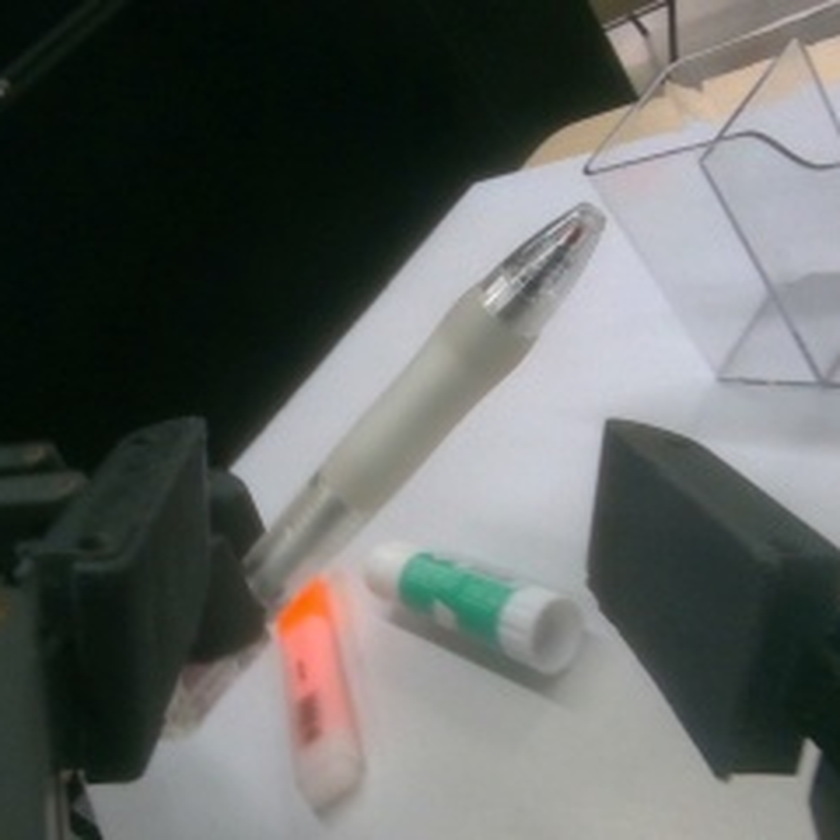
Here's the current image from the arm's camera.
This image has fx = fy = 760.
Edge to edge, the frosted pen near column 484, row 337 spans 10 mm.
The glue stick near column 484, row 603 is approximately 23 mm in width.
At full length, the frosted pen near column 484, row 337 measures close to 80 mm.
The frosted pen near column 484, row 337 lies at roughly 103 mm from the camera.
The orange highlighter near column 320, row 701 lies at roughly 291 mm from the camera.
